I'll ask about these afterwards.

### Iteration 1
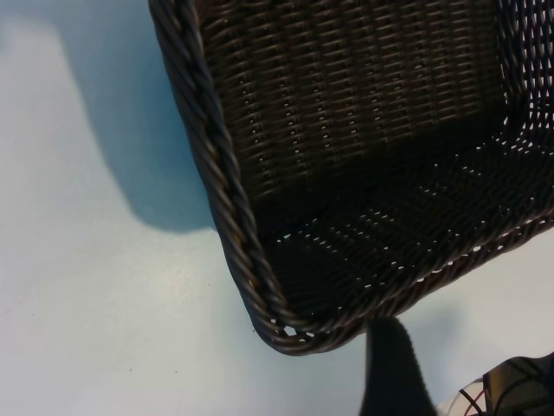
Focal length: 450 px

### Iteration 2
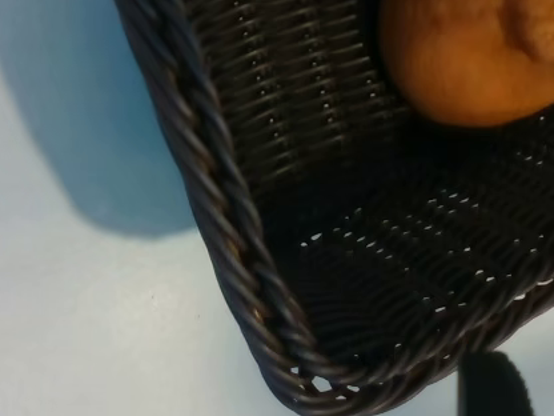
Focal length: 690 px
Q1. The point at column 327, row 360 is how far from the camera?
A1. 18.8cm

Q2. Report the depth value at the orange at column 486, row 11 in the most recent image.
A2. 22.0cm

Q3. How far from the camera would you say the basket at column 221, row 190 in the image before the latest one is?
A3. 16.3cm

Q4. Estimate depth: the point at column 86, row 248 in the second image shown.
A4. 23.3cm

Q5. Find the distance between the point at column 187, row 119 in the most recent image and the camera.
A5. 16.1cm

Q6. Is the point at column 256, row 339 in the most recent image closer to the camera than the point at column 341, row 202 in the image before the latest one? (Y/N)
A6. Y

